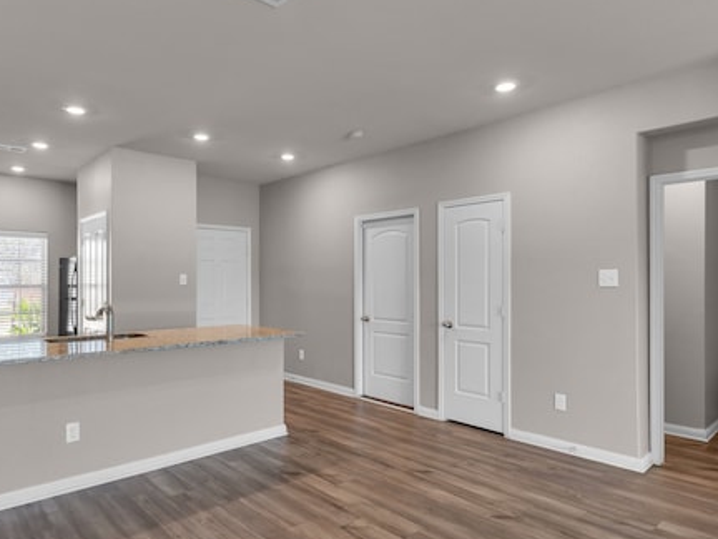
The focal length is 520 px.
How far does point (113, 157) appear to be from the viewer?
16.1 feet

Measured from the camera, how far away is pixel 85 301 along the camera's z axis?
5.53m

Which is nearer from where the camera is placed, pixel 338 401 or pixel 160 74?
pixel 160 74

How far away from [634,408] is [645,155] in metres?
1.73

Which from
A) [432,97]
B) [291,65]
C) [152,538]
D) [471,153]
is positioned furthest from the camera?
[471,153]

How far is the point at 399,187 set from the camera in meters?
5.18

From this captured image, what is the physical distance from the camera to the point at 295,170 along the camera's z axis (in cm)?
607

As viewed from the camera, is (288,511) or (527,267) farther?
(527,267)

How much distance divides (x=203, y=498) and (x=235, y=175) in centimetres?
421

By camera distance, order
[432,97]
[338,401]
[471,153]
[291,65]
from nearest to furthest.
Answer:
[291,65], [432,97], [471,153], [338,401]

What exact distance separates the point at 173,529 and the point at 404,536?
1179 millimetres

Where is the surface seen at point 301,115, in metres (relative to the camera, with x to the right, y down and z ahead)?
(-0.47, -1.23, 4.15)

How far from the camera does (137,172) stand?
5049 mm

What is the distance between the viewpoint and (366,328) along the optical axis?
5626 mm

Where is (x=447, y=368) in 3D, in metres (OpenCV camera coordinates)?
(0.79, 0.90, 4.74)

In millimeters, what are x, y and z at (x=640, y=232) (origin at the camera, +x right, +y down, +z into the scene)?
(1894, -250, 3656)

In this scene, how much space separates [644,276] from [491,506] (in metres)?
1.90

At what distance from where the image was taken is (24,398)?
9.26 ft

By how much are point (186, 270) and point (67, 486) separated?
9.00ft

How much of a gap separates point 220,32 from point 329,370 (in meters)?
4.09

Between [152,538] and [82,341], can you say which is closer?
[152,538]

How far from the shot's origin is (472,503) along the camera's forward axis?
3.00 m

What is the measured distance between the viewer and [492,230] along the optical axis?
443 centimetres
